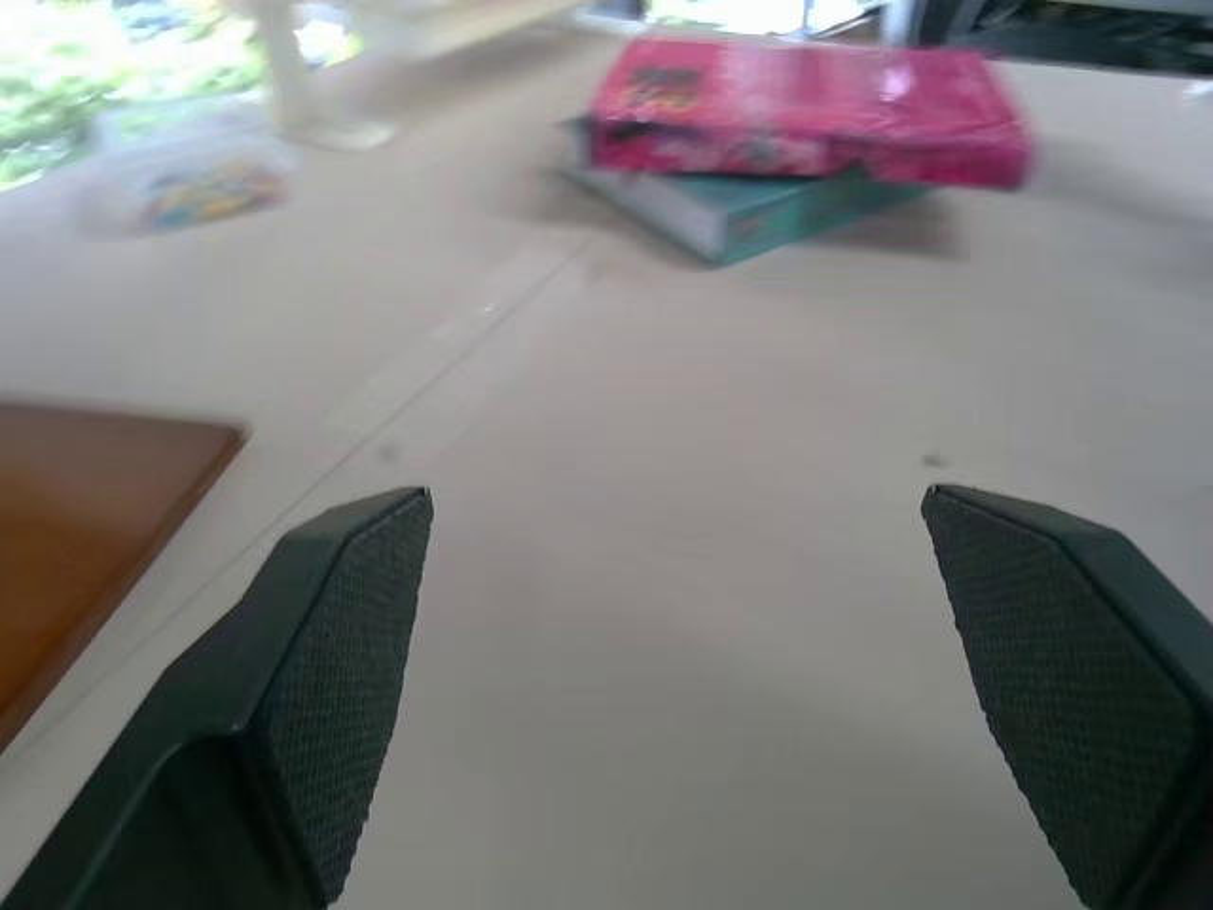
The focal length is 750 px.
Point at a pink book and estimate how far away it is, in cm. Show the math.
Location: (685, 105)
Edges: (594, 101), (1018, 120)
Size in the image = √((1018 − 594)² + (120 − 101)²) = 424 px
Actual size ≈ 22.2 cm
Depth = focal length × actual size ÷ size in the image = 750 × 22.2 ÷ 424 = 39.3 cm
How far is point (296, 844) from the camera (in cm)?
6.2
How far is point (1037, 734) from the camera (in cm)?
7.6
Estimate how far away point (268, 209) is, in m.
0.448
